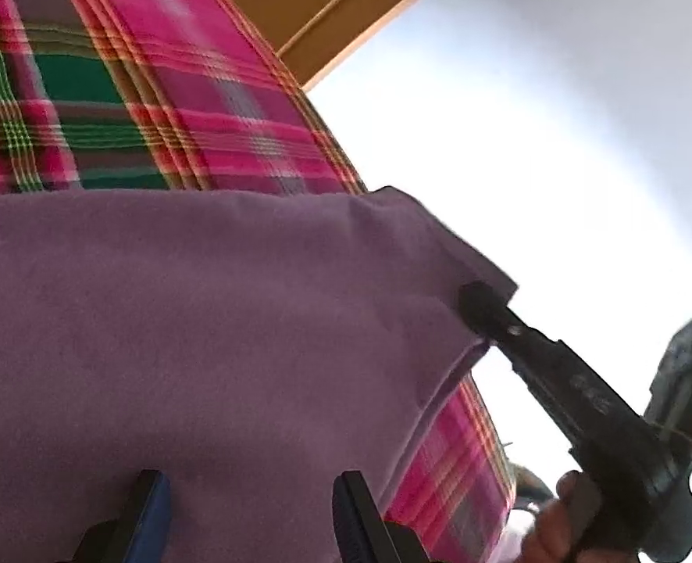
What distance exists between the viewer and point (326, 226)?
0.736ft

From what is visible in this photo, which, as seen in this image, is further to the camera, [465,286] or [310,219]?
[465,286]

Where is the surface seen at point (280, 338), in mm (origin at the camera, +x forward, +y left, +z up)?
(172, 23, -21)

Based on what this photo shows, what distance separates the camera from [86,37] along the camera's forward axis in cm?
19.8

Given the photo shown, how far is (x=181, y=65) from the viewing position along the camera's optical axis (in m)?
0.245

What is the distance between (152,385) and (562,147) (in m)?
1.372

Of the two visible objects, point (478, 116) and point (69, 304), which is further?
point (478, 116)

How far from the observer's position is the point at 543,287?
137.8 cm

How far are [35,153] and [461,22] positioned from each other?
1.396m

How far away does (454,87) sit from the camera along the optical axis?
132.3 cm

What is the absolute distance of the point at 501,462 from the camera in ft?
1.000

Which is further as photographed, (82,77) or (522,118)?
(522,118)

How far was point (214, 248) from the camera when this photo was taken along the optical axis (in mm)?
169

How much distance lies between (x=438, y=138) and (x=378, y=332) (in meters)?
1.289

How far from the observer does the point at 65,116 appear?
162 mm

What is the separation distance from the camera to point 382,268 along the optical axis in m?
0.244

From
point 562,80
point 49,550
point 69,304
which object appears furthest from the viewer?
point 562,80

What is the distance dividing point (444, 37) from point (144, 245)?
4.570 ft

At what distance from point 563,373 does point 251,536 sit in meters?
0.146

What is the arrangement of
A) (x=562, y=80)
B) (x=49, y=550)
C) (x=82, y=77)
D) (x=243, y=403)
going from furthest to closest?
1. (x=562, y=80)
2. (x=82, y=77)
3. (x=243, y=403)
4. (x=49, y=550)

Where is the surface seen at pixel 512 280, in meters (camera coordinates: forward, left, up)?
(0.257, -0.093, 0.003)

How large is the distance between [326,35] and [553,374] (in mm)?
1282

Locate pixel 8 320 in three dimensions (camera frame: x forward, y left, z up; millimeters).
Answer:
(101, 85, -7)
